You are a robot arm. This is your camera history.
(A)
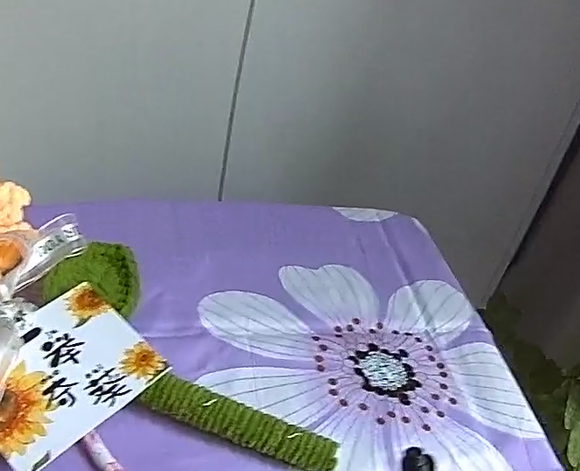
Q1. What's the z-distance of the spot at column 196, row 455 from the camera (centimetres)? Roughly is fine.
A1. 28 cm

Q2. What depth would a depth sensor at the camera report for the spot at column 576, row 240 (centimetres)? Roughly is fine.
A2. 84 cm

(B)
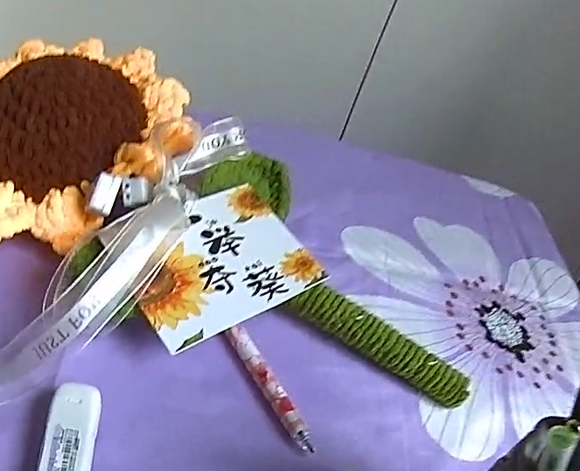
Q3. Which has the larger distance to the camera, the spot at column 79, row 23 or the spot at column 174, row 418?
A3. the spot at column 79, row 23

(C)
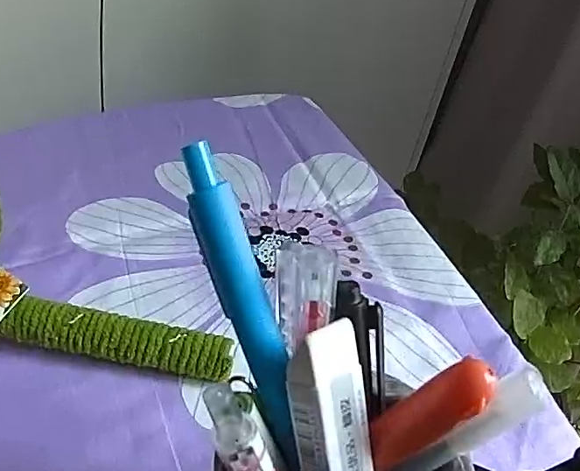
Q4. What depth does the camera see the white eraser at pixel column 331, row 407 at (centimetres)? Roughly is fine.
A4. 11 cm

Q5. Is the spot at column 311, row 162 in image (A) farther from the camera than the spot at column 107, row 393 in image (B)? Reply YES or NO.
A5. YES

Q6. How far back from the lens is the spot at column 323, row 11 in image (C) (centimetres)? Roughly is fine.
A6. 69 cm

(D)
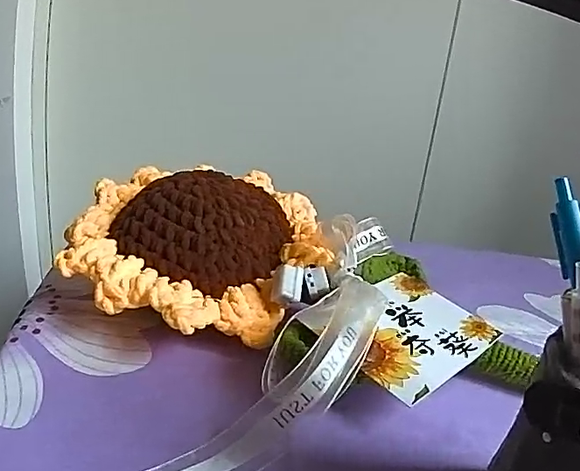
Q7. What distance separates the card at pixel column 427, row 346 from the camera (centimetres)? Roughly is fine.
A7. 31 cm

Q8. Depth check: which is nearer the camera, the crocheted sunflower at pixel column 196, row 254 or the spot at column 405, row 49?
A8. the crocheted sunflower at pixel column 196, row 254

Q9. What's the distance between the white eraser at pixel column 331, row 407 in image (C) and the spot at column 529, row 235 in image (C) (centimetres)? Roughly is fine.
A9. 48 cm

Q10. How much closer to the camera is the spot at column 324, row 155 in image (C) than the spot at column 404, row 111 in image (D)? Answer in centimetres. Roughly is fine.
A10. 28 cm

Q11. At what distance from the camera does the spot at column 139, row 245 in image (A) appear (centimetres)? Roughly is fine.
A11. 43 cm

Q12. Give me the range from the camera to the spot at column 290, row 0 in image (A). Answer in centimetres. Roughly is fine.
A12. 60 cm

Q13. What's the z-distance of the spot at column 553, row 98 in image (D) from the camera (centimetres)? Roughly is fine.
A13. 71 cm

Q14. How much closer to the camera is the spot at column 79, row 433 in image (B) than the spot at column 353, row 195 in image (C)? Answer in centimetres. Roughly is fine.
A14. 17 cm

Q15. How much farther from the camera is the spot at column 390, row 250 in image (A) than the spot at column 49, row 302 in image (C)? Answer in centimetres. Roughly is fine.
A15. 25 cm

